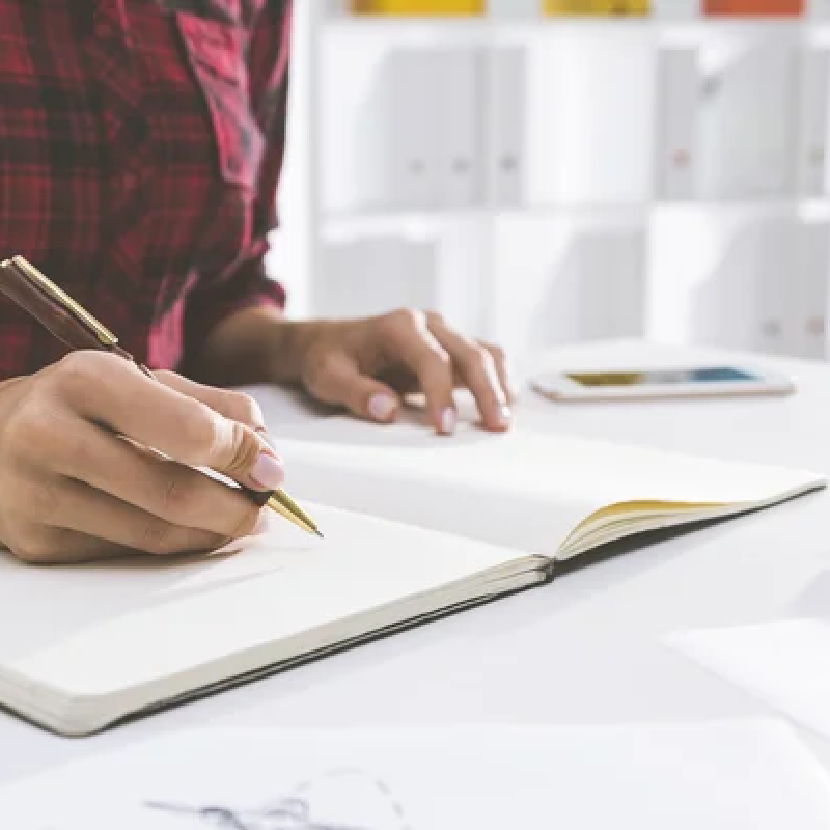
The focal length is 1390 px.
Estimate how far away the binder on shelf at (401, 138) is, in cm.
272.1
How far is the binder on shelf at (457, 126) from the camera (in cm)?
272.7
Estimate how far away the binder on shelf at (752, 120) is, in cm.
292.4
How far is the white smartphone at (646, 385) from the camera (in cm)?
108.1
